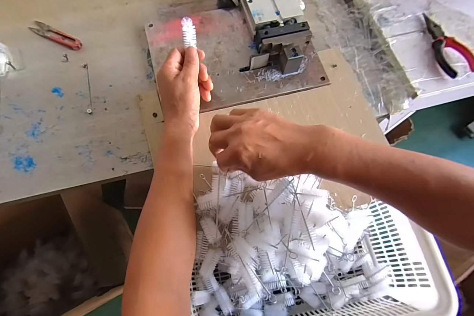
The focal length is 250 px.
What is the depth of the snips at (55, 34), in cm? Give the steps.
Endpoints: (30, 26), (80, 49)
Real size ≈ 11.1 cm
Size in the image = √((80 − 30)² + (49 − 26)²) = 55 px
Depth = focal length × real size / size in the image = 250 × 11.1 / 55 = 50.5 cm
